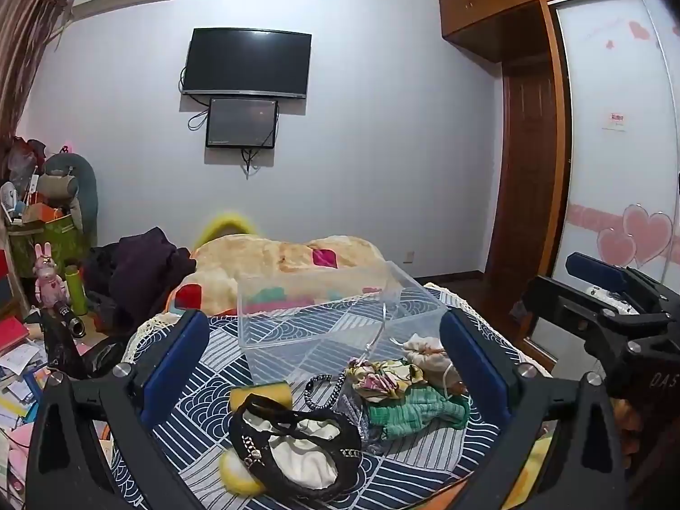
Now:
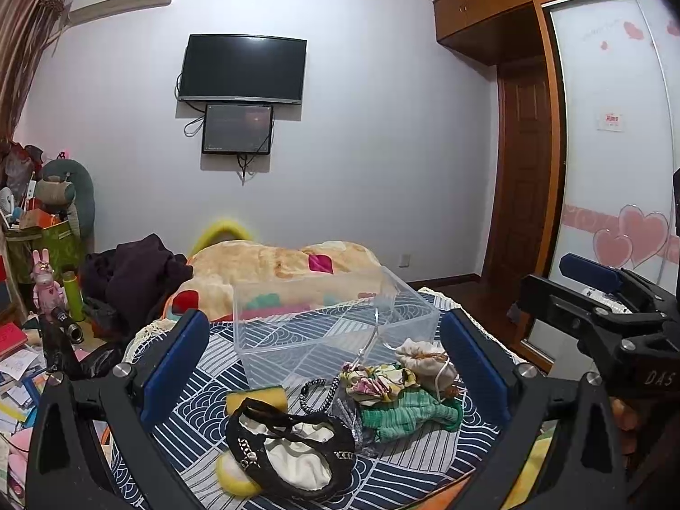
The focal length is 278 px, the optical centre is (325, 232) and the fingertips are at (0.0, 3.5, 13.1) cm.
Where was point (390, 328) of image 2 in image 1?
[396, 324]
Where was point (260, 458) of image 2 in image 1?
[264, 456]
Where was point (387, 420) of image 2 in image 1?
[394, 417]
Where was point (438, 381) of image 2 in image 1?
[445, 377]
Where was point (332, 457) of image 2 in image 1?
[338, 455]
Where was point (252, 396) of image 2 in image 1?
[257, 392]
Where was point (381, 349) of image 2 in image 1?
[387, 345]
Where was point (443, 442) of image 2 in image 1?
[450, 440]
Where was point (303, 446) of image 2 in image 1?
[308, 444]
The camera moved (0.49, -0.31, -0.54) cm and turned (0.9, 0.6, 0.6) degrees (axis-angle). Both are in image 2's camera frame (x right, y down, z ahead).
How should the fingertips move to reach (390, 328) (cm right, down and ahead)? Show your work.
Same point in image 1: (396, 324)
Lens distortion: small
Corrected for the turn = (396, 324) rotated by (-0.9, -0.6, -0.6) degrees = (394, 328)
Disparity in x = 394 − 390 = 4 px, too small to triangulate
Depth by eye ≈ 31.1 cm
Right of the camera ≈ 7.7 cm
Down from the camera ≈ 11.5 cm
Offset = (right, down, depth) − fingertips = (7.7, 11.5, 31.1) − (0.0, 3.5, 13.1) = (7.7, 8.0, 18.0) cm
Is that point where the fingertips would close? no
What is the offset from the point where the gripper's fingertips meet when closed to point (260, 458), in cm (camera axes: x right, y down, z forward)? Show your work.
Same point in image 1: (264, 456)
Lens distortion: too large to triangulate
Depth by eye ≈ 16.0 cm
Right of the camera ≈ -5.1 cm
Down from the camera ≈ 17.7 cm
Offset = (right, down, depth) − fingertips = (-5.1, 17.7, 16.0) − (0.0, 3.5, 13.1) = (-5.1, 14.2, 2.9) cm
Is that point where the fingertips would close? no
